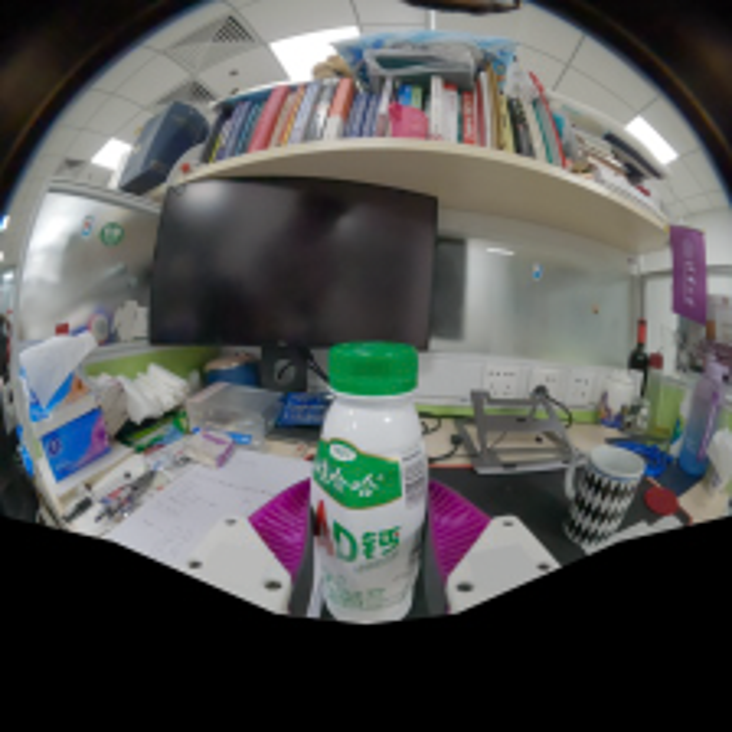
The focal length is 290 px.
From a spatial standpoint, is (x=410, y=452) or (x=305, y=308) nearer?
(x=410, y=452)

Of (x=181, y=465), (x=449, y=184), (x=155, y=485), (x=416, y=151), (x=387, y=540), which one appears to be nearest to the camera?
(x=387, y=540)

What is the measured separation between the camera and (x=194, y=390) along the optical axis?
55.2 centimetres

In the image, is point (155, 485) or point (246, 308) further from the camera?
point (246, 308)

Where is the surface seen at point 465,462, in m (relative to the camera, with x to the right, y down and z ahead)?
(0.155, 0.155, 0.415)

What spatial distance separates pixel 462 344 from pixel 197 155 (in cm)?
76.7

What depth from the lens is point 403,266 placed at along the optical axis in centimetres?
52.2

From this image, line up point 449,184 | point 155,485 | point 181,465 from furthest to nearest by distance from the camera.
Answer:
1. point 449,184
2. point 181,465
3. point 155,485

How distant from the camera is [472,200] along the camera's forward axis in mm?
499

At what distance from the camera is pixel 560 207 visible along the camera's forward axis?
0.409 metres

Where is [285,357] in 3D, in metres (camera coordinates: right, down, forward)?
(-0.170, -0.014, 0.577)

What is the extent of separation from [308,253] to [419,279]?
0.217 metres

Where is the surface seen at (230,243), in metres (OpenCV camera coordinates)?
(-0.253, -0.223, 0.449)

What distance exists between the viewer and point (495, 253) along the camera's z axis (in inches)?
23.06

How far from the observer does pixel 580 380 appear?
559 millimetres

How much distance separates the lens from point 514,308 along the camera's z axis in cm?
59.8

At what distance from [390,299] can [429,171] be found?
25.4 cm

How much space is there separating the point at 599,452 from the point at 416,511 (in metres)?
0.267

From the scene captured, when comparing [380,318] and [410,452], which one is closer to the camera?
[410,452]

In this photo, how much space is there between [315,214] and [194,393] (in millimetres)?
456

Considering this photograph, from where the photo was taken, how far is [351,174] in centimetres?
44.6

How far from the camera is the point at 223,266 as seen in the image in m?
0.455

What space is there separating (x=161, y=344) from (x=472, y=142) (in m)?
0.701
